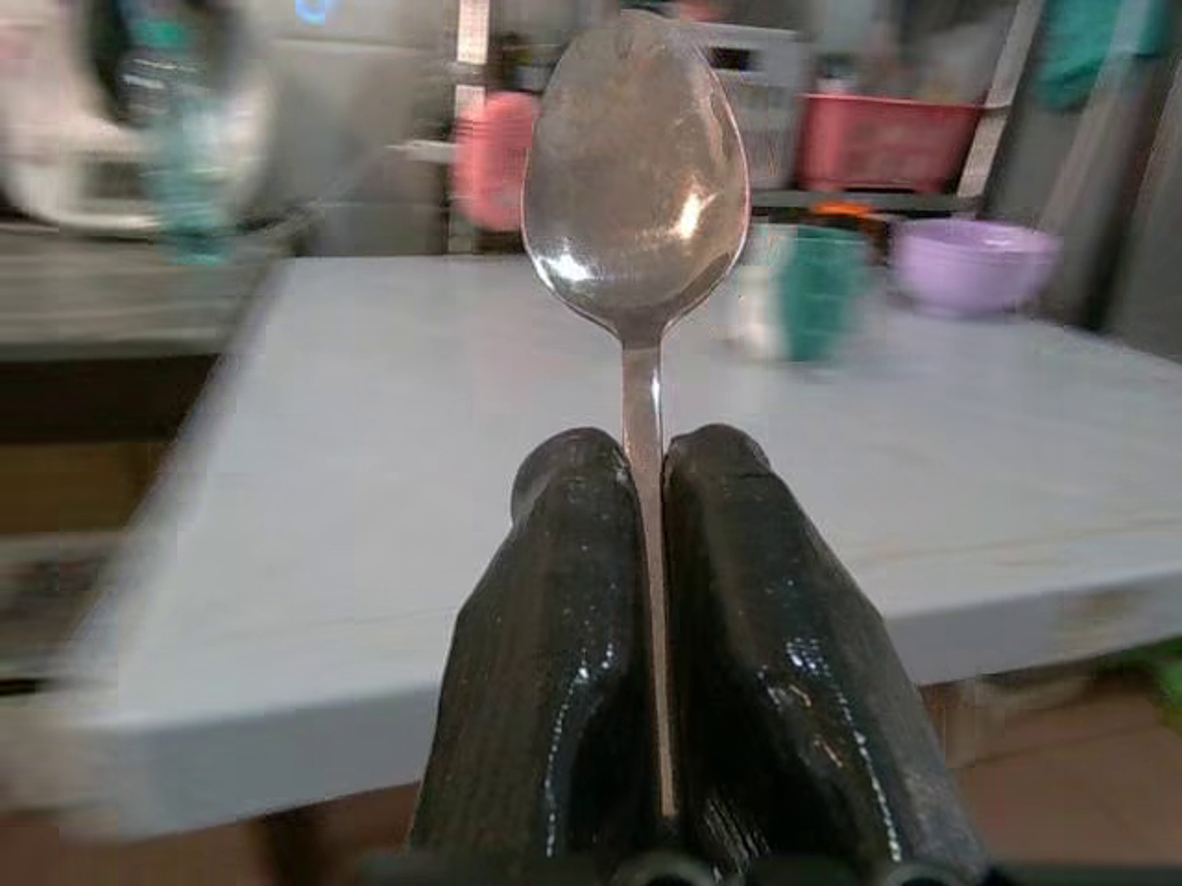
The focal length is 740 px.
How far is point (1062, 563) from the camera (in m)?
0.31
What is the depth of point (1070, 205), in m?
0.95
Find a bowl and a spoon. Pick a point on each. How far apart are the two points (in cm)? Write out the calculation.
Bowl: pixel (963, 266), depth ≈ 75.3 cm
Spoon: pixel (638, 194), depth ≈ 12.0 cm
Offset across the image ≈ 39.6 cm
Depth offset = 75.3 - 12.0 = 63.3 cm
Distance = √(offset across the image² + depth offset²) = √(39.6² + 63.3²) = 74.7 cm
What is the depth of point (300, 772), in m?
0.23
